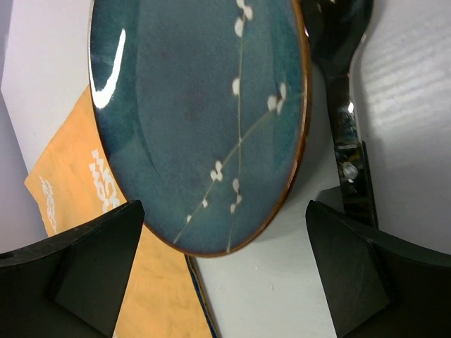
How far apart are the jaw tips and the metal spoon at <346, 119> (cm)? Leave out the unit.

7.4

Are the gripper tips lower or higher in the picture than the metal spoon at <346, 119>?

lower

